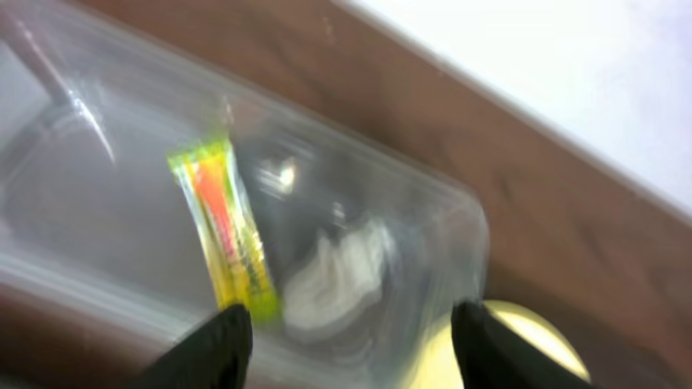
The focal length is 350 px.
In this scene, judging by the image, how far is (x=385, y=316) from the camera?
277 millimetres

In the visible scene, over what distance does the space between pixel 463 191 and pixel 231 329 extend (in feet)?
0.98

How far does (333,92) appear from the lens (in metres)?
0.34

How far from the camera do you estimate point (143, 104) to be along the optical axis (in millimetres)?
283

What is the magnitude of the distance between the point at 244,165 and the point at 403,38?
23.3cm

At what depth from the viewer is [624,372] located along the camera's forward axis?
0.33 meters

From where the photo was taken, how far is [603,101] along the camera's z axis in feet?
1.14

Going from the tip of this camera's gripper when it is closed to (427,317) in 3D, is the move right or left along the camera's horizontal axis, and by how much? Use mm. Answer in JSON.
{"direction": "right", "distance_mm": 65}

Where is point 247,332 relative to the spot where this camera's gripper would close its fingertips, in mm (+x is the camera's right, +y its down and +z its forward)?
(-26, 3, -3)

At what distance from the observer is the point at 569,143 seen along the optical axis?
0.41 m

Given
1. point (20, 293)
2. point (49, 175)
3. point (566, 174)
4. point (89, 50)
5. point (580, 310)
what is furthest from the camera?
point (566, 174)

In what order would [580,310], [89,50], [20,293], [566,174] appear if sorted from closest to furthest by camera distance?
[20,293]
[89,50]
[580,310]
[566,174]

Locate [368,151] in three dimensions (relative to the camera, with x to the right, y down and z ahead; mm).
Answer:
(18, -41, 330)

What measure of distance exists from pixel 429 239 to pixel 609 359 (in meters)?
0.21

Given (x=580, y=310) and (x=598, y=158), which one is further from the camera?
(x=598, y=158)

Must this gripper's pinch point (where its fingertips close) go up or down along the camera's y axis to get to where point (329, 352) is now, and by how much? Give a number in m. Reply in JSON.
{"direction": "down", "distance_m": 0.082}

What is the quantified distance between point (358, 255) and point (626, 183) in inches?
14.05

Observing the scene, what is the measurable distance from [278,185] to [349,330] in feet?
0.42

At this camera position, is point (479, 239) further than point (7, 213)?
Yes

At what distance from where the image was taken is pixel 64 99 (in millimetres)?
268

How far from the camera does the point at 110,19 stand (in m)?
0.30

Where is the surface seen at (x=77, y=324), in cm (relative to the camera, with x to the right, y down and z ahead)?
(-17.7, 8.5, 22.7)

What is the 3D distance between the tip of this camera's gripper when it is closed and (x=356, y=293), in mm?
178

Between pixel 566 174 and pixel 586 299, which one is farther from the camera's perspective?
pixel 566 174

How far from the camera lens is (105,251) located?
242 millimetres

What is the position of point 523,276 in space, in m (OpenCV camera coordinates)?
(0.165, 0.077, 0.330)

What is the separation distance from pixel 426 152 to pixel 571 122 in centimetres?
17.7
